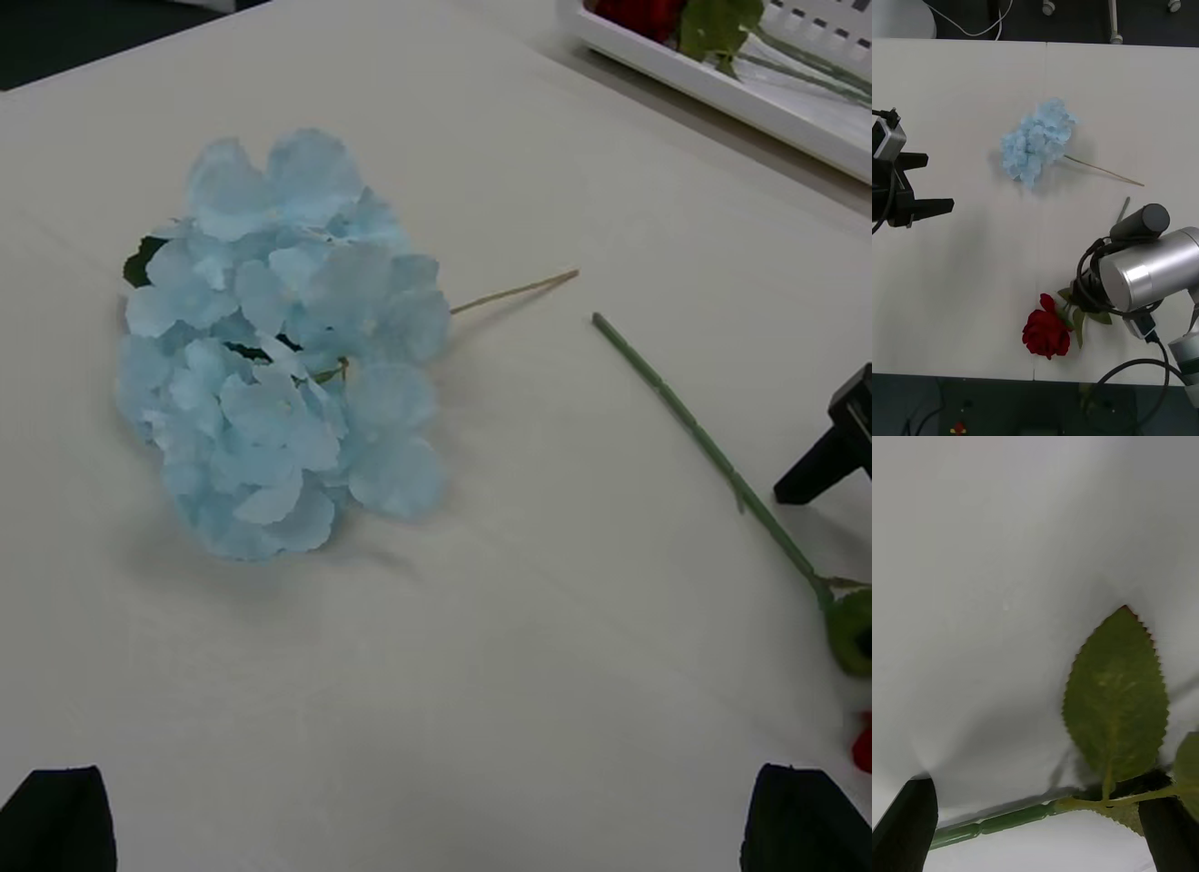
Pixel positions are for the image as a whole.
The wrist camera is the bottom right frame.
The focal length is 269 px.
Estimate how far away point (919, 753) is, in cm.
9.2
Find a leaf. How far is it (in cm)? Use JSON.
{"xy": [1116, 698], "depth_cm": 8.3}
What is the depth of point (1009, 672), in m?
0.078
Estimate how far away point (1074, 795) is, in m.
0.110
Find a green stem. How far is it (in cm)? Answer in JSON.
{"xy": [994, 824], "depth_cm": 11.5}
